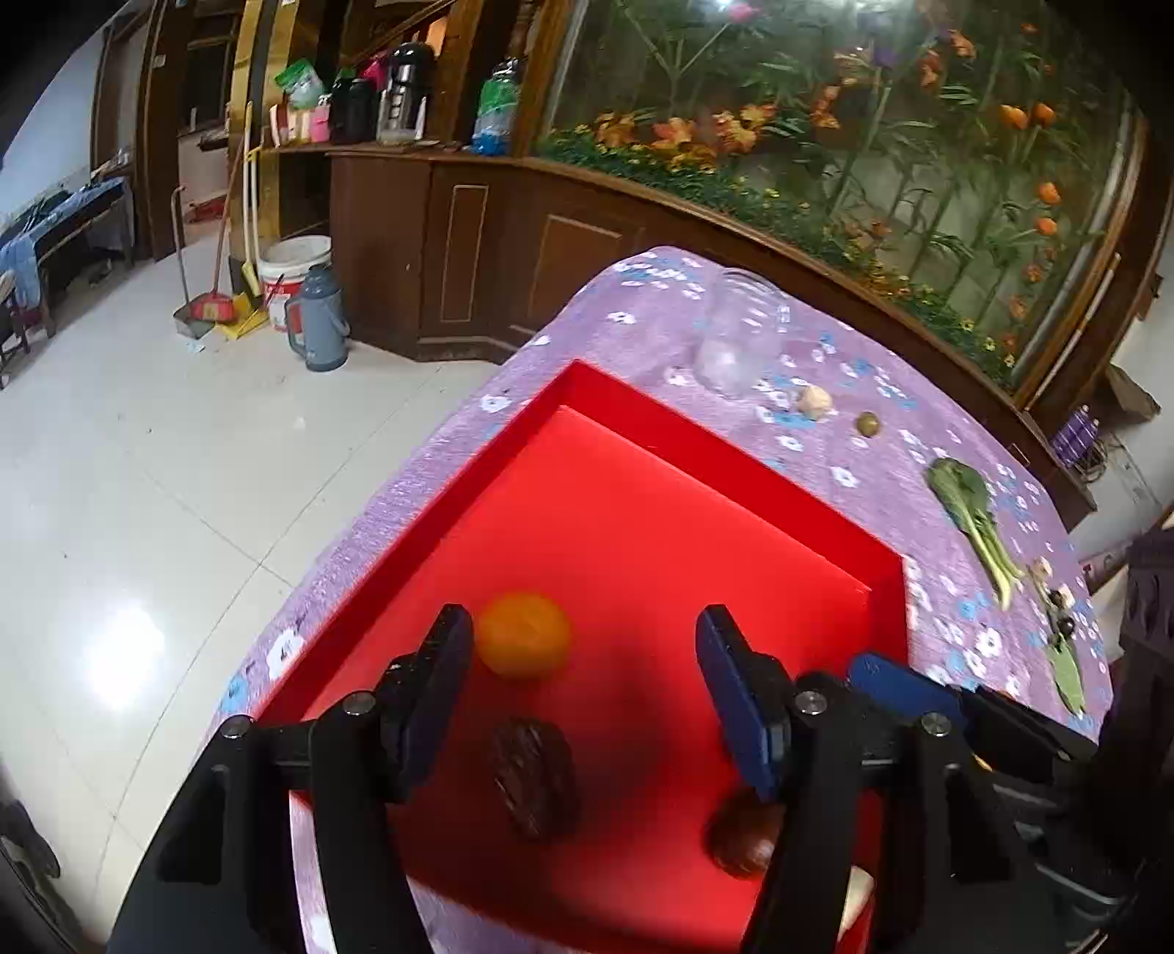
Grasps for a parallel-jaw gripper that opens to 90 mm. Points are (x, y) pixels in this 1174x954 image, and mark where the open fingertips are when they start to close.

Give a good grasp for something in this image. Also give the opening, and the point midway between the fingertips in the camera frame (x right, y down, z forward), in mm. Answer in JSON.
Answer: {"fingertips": [[456, 787], [597, 771]], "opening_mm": 49, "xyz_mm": [-19, 96, 129]}

